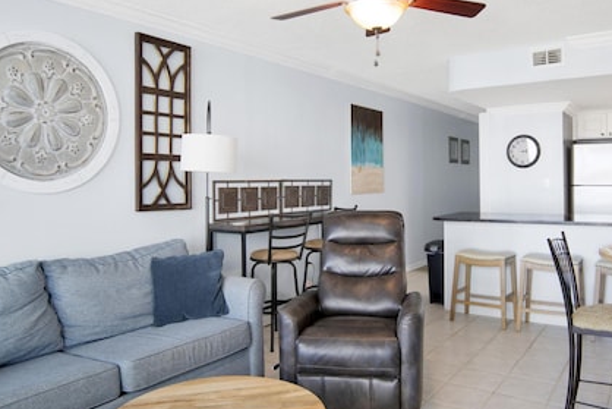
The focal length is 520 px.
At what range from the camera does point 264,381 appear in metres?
2.33

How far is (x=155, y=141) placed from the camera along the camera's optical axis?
12.6 ft

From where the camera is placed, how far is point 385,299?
323 centimetres

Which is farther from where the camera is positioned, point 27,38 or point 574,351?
point 27,38

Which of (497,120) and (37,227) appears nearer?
(37,227)

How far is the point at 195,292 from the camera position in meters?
3.27

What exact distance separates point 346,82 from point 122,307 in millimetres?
3720

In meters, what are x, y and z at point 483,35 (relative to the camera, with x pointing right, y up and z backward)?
(1.45, 1.37, -4.09)

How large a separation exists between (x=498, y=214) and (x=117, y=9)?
13.4 feet

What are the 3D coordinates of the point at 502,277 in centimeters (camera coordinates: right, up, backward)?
(169, -62, -438)

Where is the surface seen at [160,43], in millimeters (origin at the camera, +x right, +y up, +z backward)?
(-1064, 1186, -3835)

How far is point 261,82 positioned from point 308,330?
8.47 ft

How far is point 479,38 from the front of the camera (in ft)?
13.7

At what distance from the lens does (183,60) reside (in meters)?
4.03

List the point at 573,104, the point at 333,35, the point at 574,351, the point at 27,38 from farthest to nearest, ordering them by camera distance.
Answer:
the point at 573,104 > the point at 333,35 > the point at 27,38 > the point at 574,351

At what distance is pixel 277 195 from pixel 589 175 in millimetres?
3669

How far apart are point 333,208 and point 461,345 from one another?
2151 millimetres

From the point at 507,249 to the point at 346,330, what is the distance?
2.53 m

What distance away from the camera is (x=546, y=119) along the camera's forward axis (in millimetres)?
5574

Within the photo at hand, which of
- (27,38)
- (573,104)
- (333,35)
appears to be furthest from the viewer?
(573,104)

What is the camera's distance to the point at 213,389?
88.6 inches

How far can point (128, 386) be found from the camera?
261cm

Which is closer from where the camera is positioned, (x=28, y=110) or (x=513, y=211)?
(x=28, y=110)
